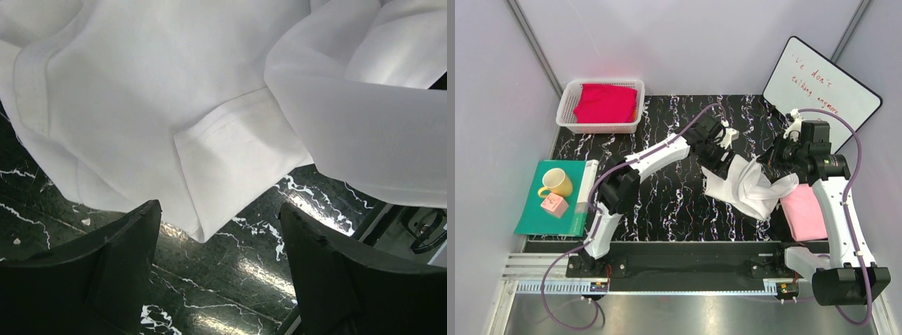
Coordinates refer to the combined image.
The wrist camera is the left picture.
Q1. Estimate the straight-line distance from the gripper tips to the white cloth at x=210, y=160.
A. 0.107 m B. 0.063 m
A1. B

